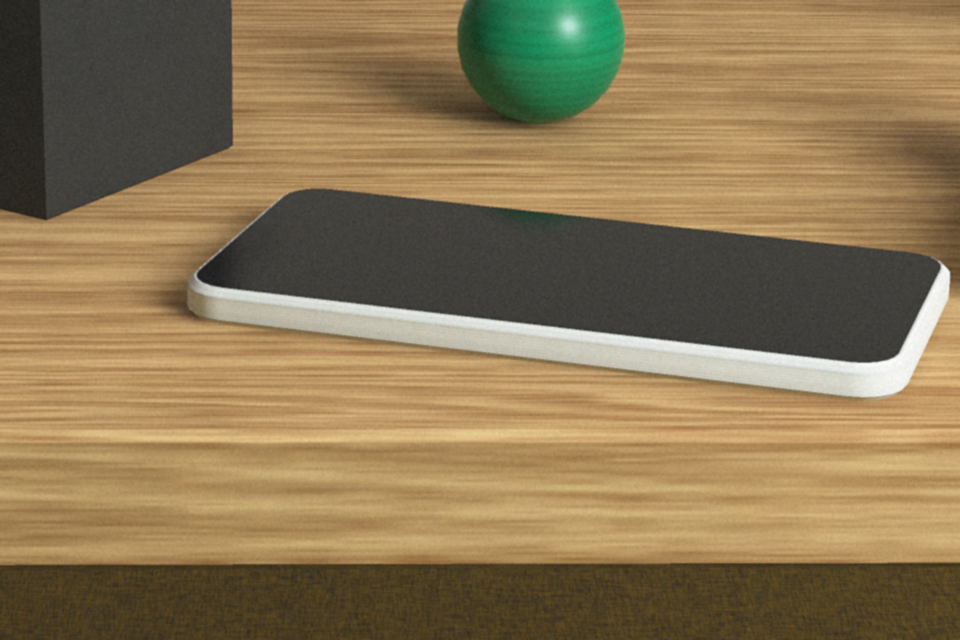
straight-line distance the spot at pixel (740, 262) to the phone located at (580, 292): 4.1 cm
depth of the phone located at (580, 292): 69.3 cm
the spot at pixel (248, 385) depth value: 66.2 cm
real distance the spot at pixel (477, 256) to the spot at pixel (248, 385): 7.5 cm
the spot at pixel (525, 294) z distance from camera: 69.1 cm
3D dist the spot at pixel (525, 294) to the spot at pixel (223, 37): 14.5 cm
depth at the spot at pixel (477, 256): 71.4 cm
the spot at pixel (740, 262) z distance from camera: 71.3 cm
